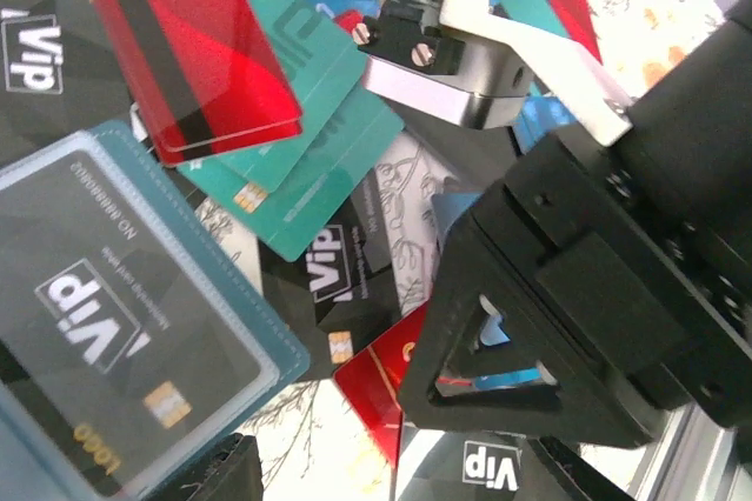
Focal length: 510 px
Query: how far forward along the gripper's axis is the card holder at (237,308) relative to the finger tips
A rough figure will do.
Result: About 7 centimeters along the axis.
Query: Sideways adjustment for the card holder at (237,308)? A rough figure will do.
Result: I'd say 5 centimeters to the left.
